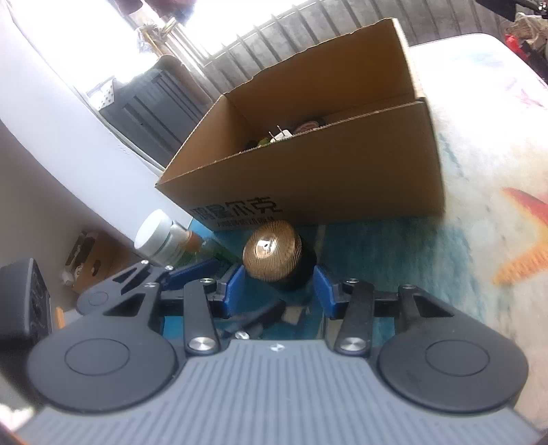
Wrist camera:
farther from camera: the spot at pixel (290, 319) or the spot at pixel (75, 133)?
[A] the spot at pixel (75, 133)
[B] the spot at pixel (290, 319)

A

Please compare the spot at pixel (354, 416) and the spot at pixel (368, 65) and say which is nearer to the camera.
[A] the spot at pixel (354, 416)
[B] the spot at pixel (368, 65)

A

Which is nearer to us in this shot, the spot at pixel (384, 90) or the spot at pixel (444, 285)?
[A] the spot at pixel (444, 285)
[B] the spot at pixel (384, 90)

A

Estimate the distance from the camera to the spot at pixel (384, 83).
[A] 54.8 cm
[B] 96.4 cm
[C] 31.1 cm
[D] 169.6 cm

C

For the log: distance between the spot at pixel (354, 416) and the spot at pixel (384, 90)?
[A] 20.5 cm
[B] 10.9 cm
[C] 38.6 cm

C

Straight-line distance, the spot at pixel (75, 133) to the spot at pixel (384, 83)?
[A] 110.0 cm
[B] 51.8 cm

A

